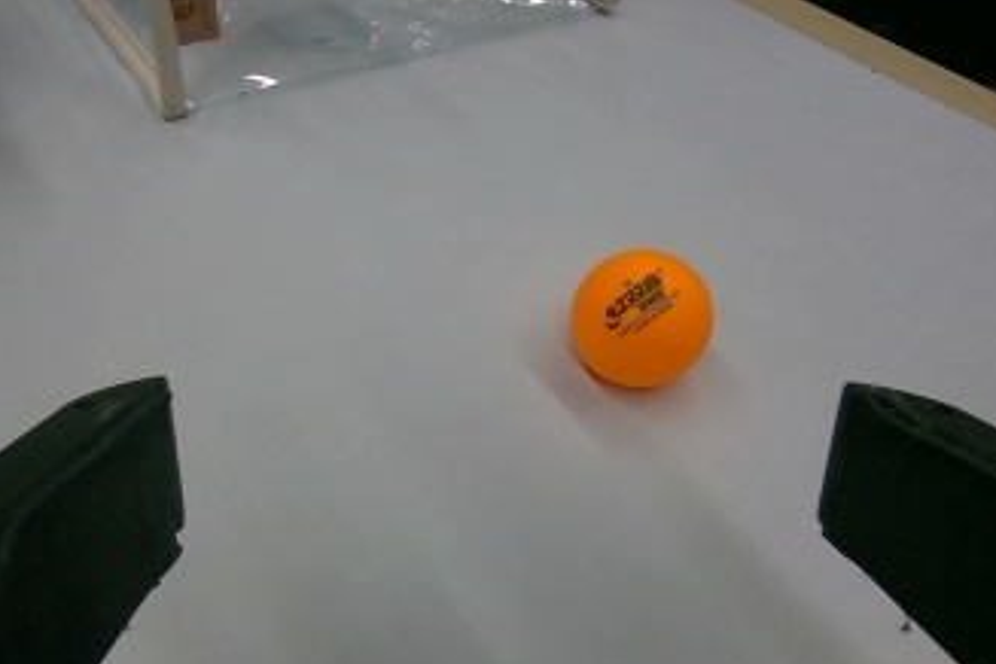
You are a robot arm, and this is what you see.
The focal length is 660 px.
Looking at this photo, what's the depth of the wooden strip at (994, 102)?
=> 37 centimetres
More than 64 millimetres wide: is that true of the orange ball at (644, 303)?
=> no
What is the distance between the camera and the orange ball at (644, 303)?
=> 18 centimetres
